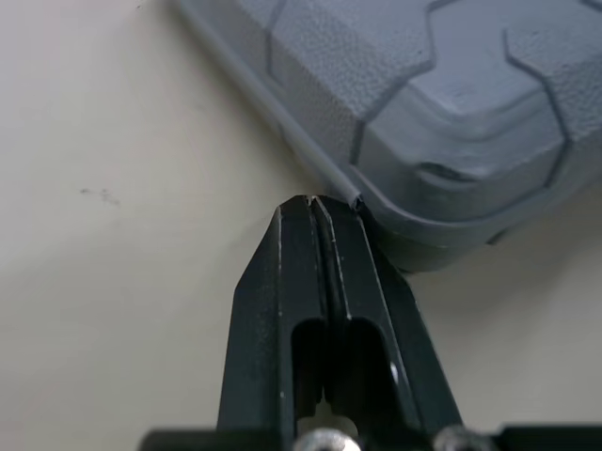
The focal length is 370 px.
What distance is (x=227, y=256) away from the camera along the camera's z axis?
100 mm

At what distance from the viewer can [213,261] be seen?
100 mm

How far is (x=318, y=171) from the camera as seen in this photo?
3.34 inches

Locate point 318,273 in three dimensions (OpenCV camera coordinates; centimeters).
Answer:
(0.3, 0.8, 6.2)

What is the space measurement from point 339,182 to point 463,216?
26 mm

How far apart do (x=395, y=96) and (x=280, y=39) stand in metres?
0.03

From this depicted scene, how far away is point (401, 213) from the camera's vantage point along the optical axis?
0.07 m

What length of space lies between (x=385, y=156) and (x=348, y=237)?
0.051 ft

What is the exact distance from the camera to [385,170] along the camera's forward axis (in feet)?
0.21

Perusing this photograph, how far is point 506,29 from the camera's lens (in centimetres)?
6.4

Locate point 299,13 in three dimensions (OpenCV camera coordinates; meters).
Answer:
(0.000, -0.043, 0.073)

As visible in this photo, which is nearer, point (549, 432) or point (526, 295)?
point (549, 432)

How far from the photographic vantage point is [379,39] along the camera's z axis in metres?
0.06

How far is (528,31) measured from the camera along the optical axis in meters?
0.06

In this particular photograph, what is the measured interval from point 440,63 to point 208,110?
0.09 meters

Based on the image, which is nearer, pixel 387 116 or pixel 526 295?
pixel 387 116

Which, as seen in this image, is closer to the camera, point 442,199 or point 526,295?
point 442,199

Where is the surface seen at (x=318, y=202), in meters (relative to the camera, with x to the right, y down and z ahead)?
(0.004, -0.005, 0.076)

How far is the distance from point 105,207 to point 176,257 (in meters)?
0.03

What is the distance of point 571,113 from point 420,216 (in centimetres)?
3.0

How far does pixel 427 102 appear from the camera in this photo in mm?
59
